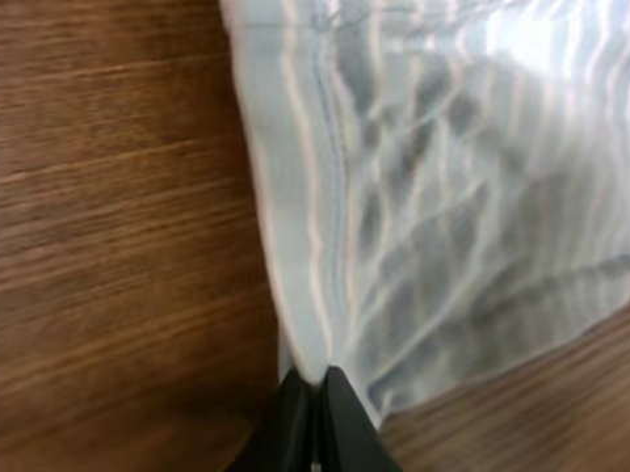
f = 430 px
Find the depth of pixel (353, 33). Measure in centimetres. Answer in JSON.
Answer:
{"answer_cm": 9.0}
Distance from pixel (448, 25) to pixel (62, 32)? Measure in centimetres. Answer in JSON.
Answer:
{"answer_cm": 8.1}
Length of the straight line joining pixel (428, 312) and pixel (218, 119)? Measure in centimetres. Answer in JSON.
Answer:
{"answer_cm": 7.6}
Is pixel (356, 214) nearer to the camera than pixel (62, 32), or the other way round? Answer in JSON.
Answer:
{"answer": "pixel (62, 32)"}
